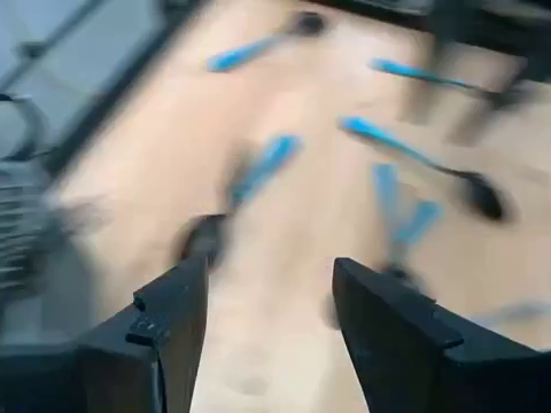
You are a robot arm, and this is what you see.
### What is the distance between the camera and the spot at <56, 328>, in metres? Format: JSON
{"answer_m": 0.206}

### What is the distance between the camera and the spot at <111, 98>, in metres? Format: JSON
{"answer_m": 0.408}

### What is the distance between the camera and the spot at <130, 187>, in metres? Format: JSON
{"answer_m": 0.363}

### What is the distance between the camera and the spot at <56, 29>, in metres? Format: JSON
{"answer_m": 1.672}

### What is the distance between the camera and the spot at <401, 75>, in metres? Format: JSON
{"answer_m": 0.493}

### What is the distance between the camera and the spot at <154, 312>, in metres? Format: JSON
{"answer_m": 0.069}

